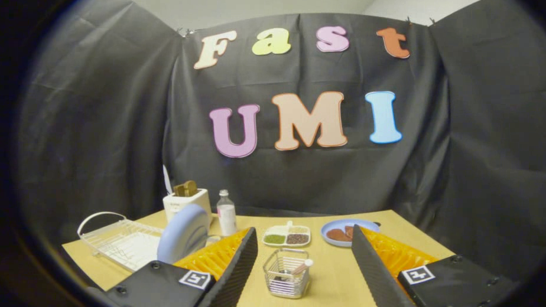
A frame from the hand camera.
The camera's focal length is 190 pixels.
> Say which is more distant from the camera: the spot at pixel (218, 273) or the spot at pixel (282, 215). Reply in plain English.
In this photo, of the spot at pixel (218, 273) and the spot at pixel (282, 215), the more distant one is the spot at pixel (282, 215).
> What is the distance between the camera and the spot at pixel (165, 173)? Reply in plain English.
The image puts the spot at pixel (165, 173) at a depth of 108.1 centimetres.
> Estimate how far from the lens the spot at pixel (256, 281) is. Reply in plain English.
Judging by eye, the spot at pixel (256, 281) is 35.8 centimetres from the camera.
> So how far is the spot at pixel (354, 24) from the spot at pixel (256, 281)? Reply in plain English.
The real-world distance between the spot at pixel (354, 24) and the spot at pixel (256, 281) is approximately 146.7 centimetres.
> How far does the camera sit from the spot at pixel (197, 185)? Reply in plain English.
Along the camera's viewing axis, the spot at pixel (197, 185) is 108.1 centimetres out.
